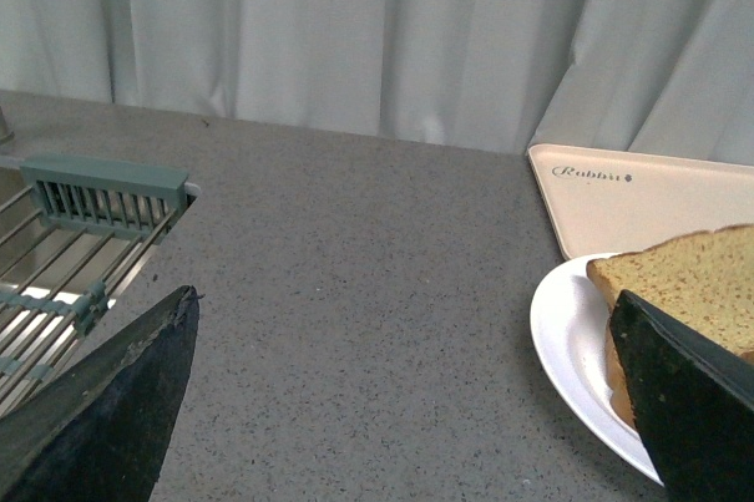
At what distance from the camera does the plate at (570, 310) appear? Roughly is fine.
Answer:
Roughly 39 centimeters.
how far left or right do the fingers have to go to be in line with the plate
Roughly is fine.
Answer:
16 centimeters to the right, more or less.
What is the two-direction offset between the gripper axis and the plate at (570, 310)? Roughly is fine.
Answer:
The gripper should go 16 centimeters to the right and 19 centimeters down.
